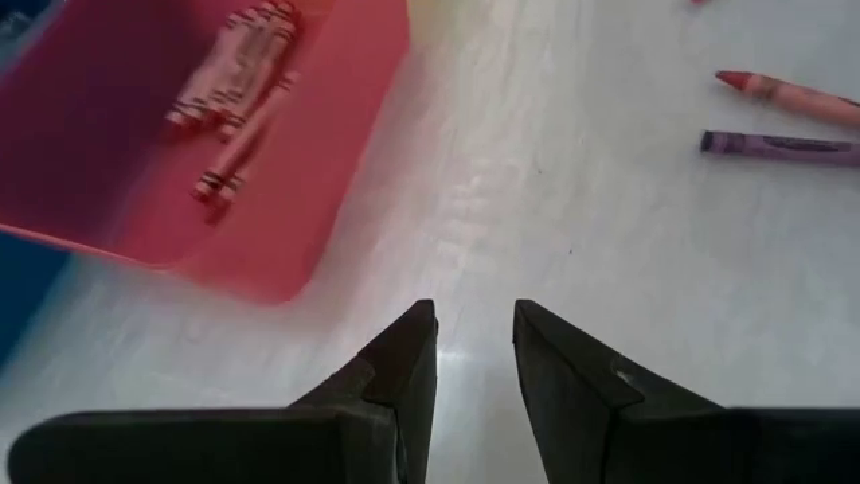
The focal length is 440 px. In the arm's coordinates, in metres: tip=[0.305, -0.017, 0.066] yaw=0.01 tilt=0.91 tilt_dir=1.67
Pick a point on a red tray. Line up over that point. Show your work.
Red tray: at (311, 162)
Going straight down, the gripper lands at: (480, 383)
Offset right in the picture ≈ -0.056 m
Offset up in the picture ≈ 0.068 m
Picture right, in the arm's axes = (cos(yaw), sin(yaw)) = (cos(0.01), sin(0.01)) = (1.000, 0.010)
Picture up, in the arm's axes = (-sin(yaw), cos(yaw)) = (-0.010, 1.000)
Move = offset right × picture right + offset up × picture up = -0.056 × (1.000, 0.010) + 0.068 × (-0.010, 1.000) = (-0.057, 0.067) m
Target = tip + move = (0.305, -0.017) + (-0.057, 0.067) = (0.248, 0.050) m
Length of the move = √((-0.057)² + 0.067²) = 0.088 m
Lined up before moving (within 0.02 m)? 0.088 ≥ 0.02, so no
